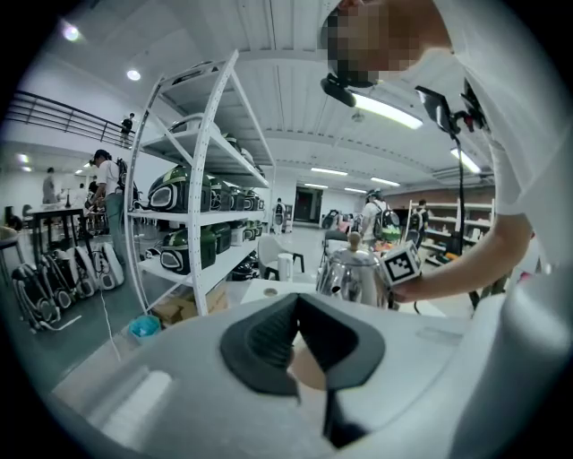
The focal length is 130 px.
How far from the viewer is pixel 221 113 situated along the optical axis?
83.5 centimetres

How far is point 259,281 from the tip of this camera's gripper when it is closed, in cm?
52.8

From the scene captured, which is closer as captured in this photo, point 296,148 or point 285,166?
point 296,148

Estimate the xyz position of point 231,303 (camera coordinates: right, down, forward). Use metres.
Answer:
(-0.592, 0.726, 1.118)

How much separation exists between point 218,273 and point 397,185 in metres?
5.539

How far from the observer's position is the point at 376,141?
248.1cm

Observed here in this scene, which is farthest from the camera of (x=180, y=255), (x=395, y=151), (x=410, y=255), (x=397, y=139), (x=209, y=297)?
(x=395, y=151)

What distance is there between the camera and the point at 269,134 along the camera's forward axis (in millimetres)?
2715

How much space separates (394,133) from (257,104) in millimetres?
2664

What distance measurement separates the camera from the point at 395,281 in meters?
0.230

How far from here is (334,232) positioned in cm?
241.7

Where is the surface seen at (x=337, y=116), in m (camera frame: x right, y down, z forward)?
(0.783, -2.011, 1.968)

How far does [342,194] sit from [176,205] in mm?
4969

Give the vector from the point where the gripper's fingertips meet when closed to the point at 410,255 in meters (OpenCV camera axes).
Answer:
(0.223, 0.003, 0.105)

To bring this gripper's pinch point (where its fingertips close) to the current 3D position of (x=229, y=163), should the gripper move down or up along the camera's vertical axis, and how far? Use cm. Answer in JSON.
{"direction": "up", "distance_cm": 59.5}

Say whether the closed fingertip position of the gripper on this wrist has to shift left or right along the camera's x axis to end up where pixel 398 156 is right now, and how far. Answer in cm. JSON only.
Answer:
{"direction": "right", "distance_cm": 277.7}

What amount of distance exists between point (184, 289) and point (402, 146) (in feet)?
14.053

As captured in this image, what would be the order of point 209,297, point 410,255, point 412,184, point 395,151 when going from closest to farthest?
point 410,255 → point 209,297 → point 395,151 → point 412,184

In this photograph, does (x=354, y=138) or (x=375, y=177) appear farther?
(x=375, y=177)

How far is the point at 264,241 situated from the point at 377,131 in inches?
117.39

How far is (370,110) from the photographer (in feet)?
4.202

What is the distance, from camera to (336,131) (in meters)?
2.469

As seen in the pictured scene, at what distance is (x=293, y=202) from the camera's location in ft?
16.056

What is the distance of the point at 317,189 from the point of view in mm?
4985

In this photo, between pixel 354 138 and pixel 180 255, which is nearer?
pixel 180 255

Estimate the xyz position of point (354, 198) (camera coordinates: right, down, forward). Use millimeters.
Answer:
(2240, -1066, 4706)

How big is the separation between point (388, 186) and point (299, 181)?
11.050 feet
